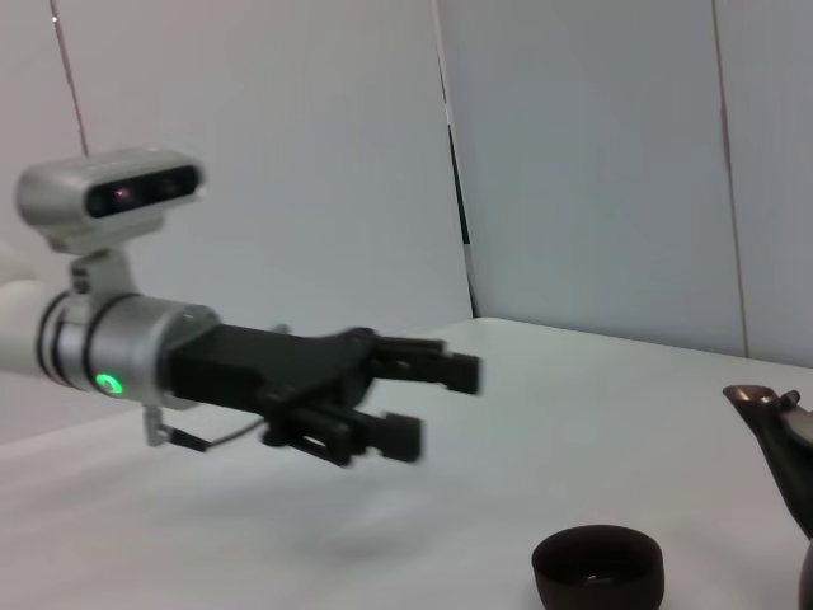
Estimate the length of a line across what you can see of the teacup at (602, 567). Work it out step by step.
Physical size ≈ 5.0 cm
Opposite edges: (532, 567), (663, 567)
Size in pixels = 663 − 532 = 131 px
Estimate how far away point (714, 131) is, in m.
0.629
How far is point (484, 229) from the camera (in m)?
0.978
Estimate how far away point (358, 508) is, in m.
0.479
